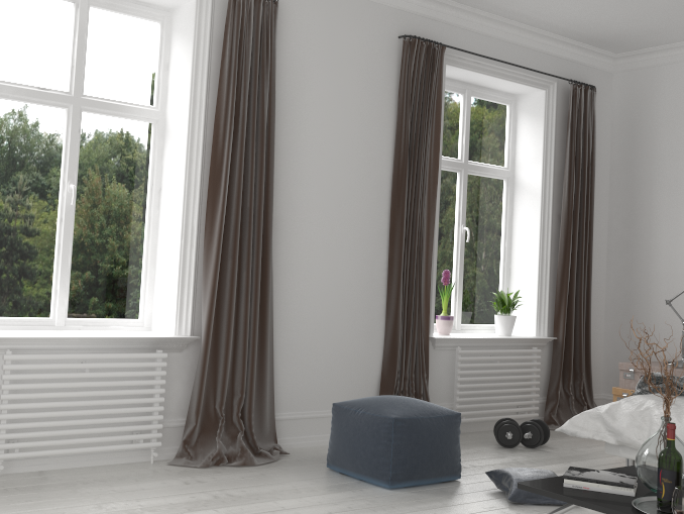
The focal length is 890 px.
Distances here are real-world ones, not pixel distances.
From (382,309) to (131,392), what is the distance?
1905 mm

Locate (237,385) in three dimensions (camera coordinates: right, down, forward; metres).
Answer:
(-0.59, 0.73, 5.09)

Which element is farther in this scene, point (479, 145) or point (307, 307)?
point (479, 145)

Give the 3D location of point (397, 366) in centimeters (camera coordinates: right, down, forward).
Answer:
(37, 72, 595)

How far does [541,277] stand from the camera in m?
7.05

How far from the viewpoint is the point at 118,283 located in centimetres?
517

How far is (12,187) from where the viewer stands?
477 cm

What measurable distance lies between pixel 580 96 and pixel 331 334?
300 cm

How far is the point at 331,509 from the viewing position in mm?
4148

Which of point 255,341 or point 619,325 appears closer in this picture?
point 255,341

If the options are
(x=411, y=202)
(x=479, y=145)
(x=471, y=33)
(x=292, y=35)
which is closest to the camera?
(x=292, y=35)

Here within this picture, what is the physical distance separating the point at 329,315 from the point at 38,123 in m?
2.11

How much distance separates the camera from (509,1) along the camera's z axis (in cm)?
619

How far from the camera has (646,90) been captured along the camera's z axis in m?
7.32

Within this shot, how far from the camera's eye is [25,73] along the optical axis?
4.79m

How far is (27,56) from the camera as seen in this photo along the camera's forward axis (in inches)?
189

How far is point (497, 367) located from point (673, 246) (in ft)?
5.67

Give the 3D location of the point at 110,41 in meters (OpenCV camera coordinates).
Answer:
(-1.34, -1.25, 5.10)

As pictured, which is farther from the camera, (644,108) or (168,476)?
(644,108)

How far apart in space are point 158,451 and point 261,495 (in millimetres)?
886

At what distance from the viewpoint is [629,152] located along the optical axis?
742cm

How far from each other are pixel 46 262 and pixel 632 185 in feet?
15.6

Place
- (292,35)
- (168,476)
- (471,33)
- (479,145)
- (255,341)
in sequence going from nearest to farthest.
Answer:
(168,476), (255,341), (292,35), (471,33), (479,145)
